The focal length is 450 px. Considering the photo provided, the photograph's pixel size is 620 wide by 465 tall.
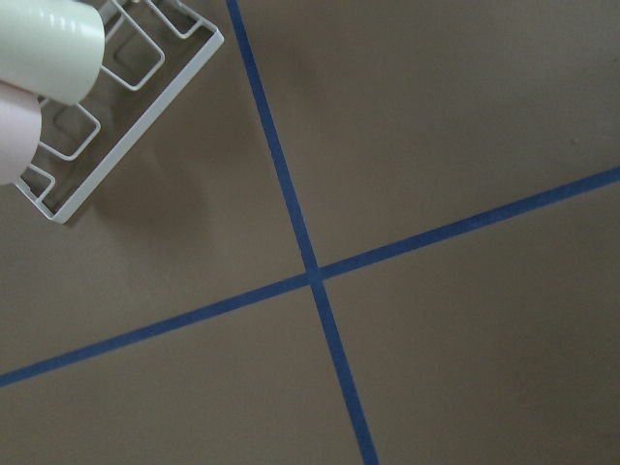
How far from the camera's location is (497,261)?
1.018 ft

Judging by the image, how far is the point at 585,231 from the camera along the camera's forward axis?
0.302 m

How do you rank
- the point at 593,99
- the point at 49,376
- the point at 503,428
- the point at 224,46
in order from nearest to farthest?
the point at 503,428 → the point at 593,99 → the point at 49,376 → the point at 224,46

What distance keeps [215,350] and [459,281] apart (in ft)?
0.612

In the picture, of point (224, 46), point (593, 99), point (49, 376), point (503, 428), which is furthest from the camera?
point (224, 46)

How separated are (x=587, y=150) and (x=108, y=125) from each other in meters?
0.393

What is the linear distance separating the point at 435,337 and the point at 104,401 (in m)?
0.259

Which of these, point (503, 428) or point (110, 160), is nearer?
point (503, 428)

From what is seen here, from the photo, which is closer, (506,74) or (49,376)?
(506,74)

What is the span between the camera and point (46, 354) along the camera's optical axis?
376mm

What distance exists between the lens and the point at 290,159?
36.5 centimetres

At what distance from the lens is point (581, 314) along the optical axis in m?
0.291

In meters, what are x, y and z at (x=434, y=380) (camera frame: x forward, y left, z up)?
(0.302, -0.083, -0.097)

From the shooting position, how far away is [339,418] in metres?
0.311

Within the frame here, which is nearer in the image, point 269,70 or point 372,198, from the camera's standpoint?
point 372,198

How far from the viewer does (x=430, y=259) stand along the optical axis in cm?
32.1

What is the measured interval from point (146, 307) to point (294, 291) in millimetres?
124

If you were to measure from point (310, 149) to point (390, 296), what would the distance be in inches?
5.24

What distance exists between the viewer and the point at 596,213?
0.303m

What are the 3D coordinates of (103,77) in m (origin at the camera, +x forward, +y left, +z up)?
(0.427, 0.197, 0.150)

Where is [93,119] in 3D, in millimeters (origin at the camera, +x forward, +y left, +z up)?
(393, 189, 101)

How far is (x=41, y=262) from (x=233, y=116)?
21.4 centimetres

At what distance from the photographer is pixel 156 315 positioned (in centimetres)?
36.1
